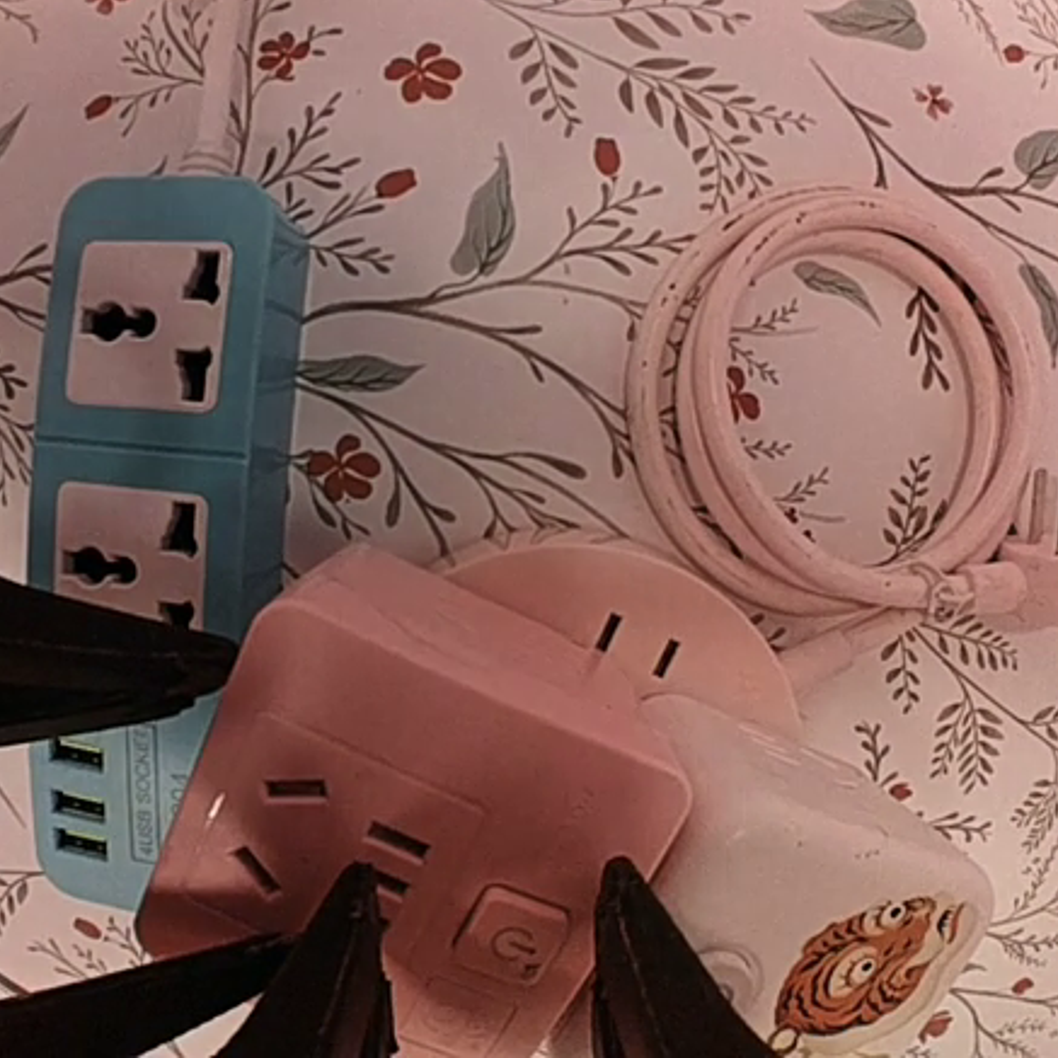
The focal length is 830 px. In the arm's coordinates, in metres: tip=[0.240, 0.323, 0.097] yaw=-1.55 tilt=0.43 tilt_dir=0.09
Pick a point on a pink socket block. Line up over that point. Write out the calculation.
Pink socket block: at (427, 744)
Going straight down, the gripper lands at: (488, 895)
Offset right in the image: about -0.007 m
Offset up in the image: about 0.021 m
Image right, in the arm's axes = (cos(yaw), sin(yaw)) = (cos(-1.55), sin(-1.55)) = (0.021, -1.000)
Image up, in the arm's axes = (-sin(yaw), cos(yaw)) = (1.000, 0.021)
Move = offset right * image right + offset up * image up = -0.007 * (0.021, -1.000) + 0.021 * (1.000, 0.021) = (0.021, 0.007) m
New position = tip + move = (0.240, 0.323) + (0.021, 0.007) = (0.261, 0.330) m
Length of the move = sqrt(0.021^2 + 0.007^2) = 0.022 m
Lined up already (within 0.02 m)? 0.022 >= 0.02, so no
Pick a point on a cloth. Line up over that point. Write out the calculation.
Cloth: at (959, 90)
Going straight down, the gripper lands at: (488, 895)
Offset right in the image: about 0.128 m
Offset up in the image: about 0.152 m
Image right, in the arm's axes = (cos(yaw), sin(yaw)) = (cos(-1.55), sin(-1.55)) = (0.021, -1.000)
Image up, in the arm's axes = (-sin(yaw), cos(yaw)) = (1.000, 0.021)
Move = offset right * image right + offset up * image up = 0.128 * (0.021, -1.000) + 0.152 * (1.000, 0.021) = (0.155, -0.125) m
New position = tip + move = (0.240, 0.323) + (0.155, -0.125) = (0.395, 0.198) m
Length of the move = sqrt(0.155^2 + (-0.125)^2) = 0.199 m
Lined up already (within 0.02 m)? 0.199 >= 0.02, so no
